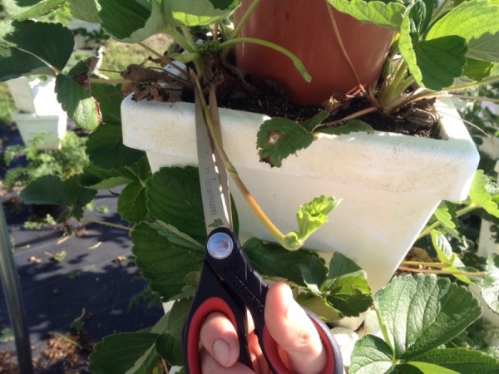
- How far is it from the spot at pixel column 460, row 51 over to the green leaf at column 423, row 312 in millimetres? A rough figure will do. Number only.
= 184
- What's the as-the-crow-flies distance from the scissor blade at column 209, row 174 to the white plastic planter at column 328, row 169 in millimetres? A rough figure will do. Number only.
= 78
- Depth to the green leaf at column 423, row 312, please. I need it in millimetres. A rough figure will do. Number only.
= 511
- What's the distance between the plant stem at column 235, row 174 and the spot at pixel column 360, row 290 in millimetres? A rough figure will do. Number only.
= 121
- 720 millimeters: is the plant stem at column 235, row 174 farther than that from the camera?
= No
